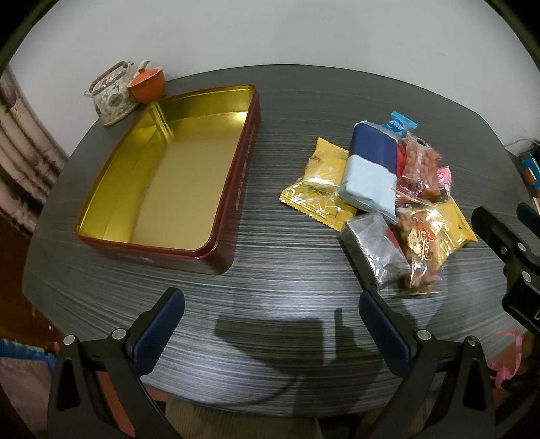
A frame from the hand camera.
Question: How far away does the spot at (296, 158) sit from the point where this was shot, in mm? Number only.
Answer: 229

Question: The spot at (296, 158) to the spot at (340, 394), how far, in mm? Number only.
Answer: 243

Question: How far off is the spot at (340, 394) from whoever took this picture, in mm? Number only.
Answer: 121

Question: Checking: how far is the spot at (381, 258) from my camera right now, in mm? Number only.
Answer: 144

